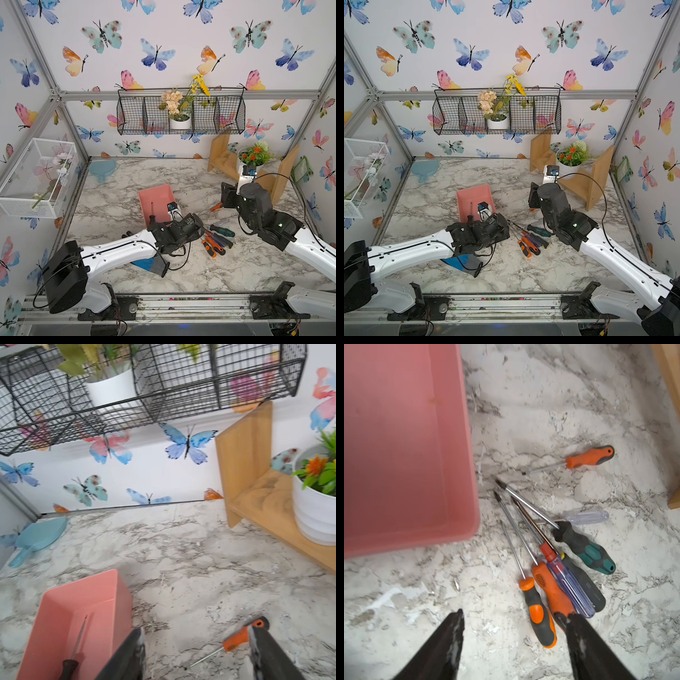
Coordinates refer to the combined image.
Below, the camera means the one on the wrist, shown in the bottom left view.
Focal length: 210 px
- you're the gripper. is the orange screwdriver seen at <239, 638> less than 69 cm from your fingertips?
= yes
